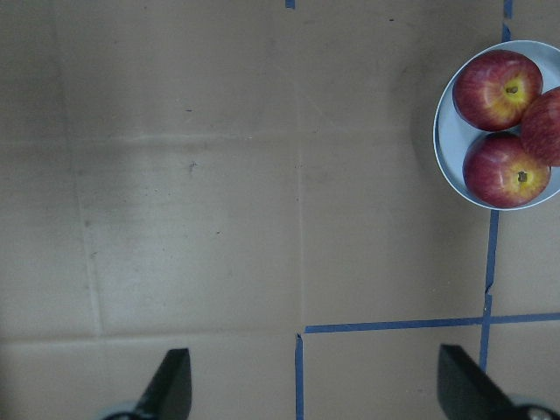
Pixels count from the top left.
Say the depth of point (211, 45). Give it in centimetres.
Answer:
43.0 cm
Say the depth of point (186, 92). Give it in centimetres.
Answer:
43.8 cm
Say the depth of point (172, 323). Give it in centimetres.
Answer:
49.1 cm
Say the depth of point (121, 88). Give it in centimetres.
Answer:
43.4 cm
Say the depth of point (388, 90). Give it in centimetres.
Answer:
44.6 cm
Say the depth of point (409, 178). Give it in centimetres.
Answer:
46.7 cm
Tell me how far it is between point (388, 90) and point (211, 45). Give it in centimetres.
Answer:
19.8 cm
